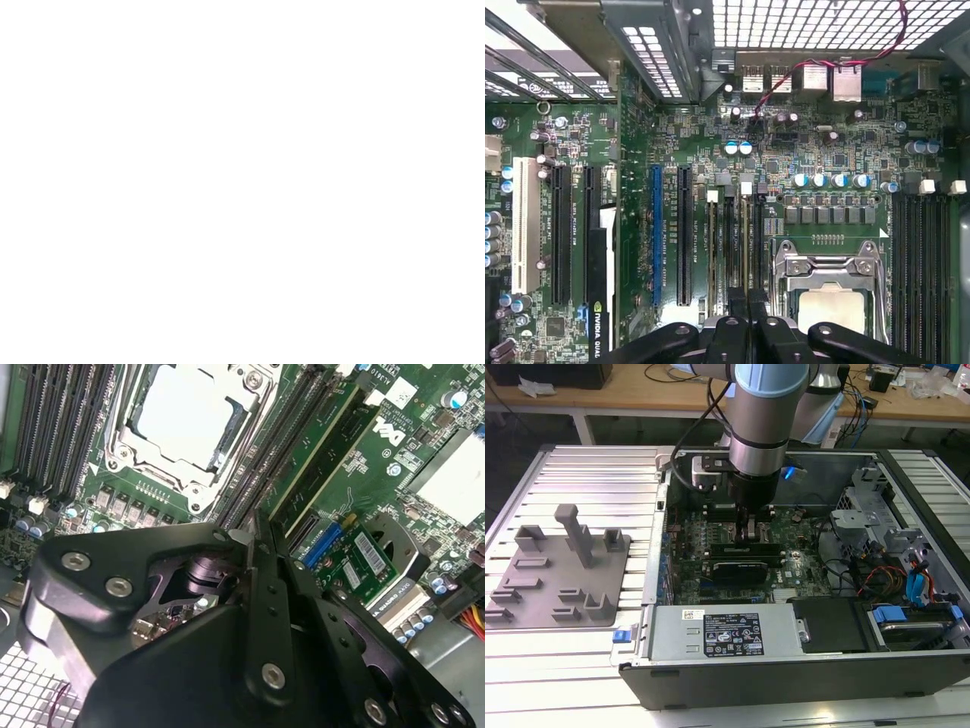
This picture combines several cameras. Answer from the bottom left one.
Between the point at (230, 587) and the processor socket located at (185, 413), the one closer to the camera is the point at (230, 587).
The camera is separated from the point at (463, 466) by seventeen centimetres.
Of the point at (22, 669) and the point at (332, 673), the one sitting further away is the point at (22, 669).
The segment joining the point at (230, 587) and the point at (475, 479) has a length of sixteen centimetres.
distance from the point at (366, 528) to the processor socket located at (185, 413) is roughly twelve centimetres
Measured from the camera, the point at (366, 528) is seventeen centimetres away.
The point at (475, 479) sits seventeen centimetres from the camera.
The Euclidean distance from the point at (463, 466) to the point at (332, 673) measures sixteen centimetres.
